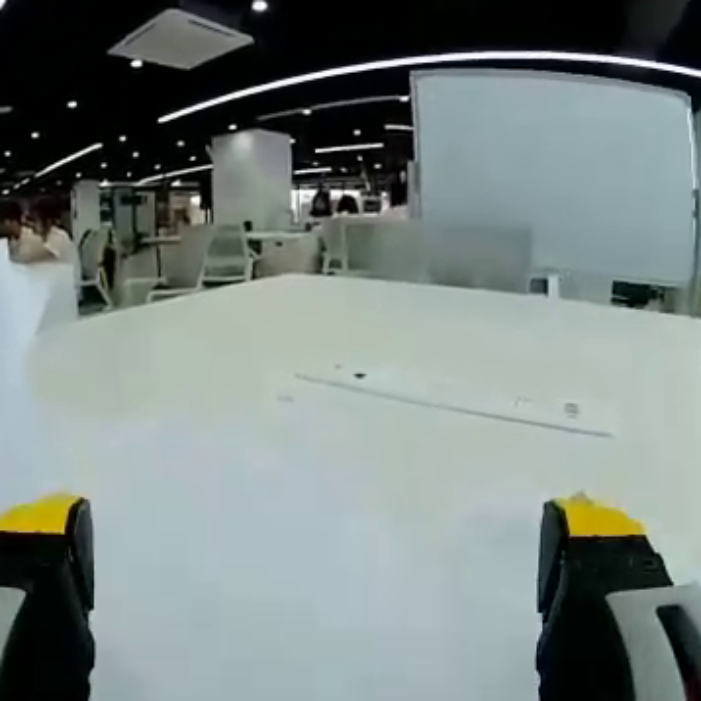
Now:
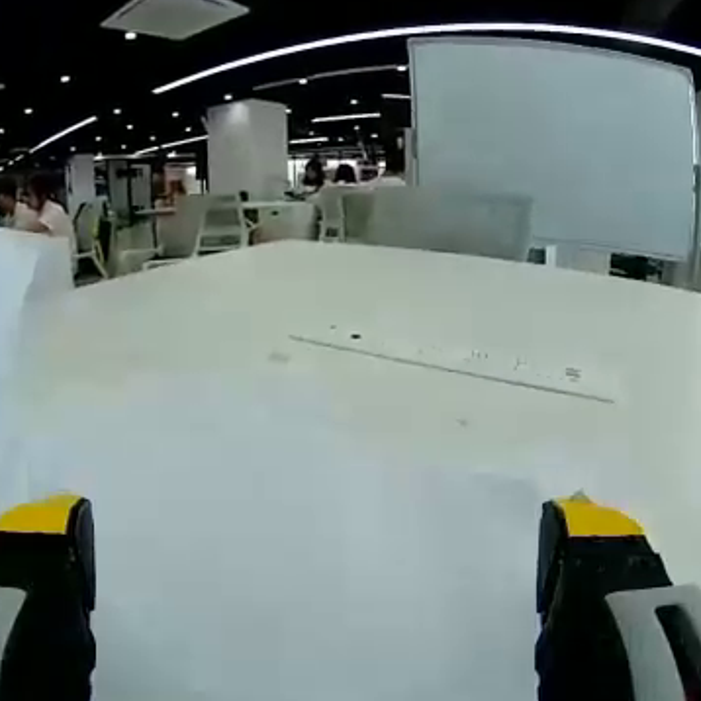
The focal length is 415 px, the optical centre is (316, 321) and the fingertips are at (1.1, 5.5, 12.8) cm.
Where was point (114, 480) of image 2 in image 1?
[121, 510]
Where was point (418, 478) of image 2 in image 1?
[420, 514]
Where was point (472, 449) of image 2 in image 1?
[475, 483]
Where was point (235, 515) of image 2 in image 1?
[241, 549]
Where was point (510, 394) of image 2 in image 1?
[511, 431]
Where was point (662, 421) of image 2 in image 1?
[661, 453]
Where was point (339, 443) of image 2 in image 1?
[344, 482]
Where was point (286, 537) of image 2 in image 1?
[291, 570]
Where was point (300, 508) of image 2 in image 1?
[305, 543]
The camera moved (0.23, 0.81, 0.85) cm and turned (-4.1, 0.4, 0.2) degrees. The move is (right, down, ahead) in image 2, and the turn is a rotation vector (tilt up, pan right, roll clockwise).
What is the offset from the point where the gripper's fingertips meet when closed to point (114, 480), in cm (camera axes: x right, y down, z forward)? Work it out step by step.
Same point in image 1: (121, 510)
Lens distortion: too large to triangulate
Estimated depth ≈ 19.1 cm
Right of the camera ≈ -10.8 cm
Down from the camera ≈ 8.5 cm
From the fingertips = (right, down, depth) - fingertips = (-10.8, 8.5, 19.1) - (1.1, 5.5, 12.8) = (-11.9, 3.0, 6.3) cm
Between the fingers? no
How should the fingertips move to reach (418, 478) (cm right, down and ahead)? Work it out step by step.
Same point in image 1: (420, 514)
Lens distortion: too large to triangulate
Estimated depth ≈ 19.8 cm
Right of the camera ≈ 5.2 cm
Down from the camera ≈ 8.1 cm
From the fingertips = (right, down, depth) - fingertips = (5.2, 8.1, 19.8) - (1.1, 5.5, 12.8) = (4.1, 2.6, 7.0) cm
Between the fingers? no
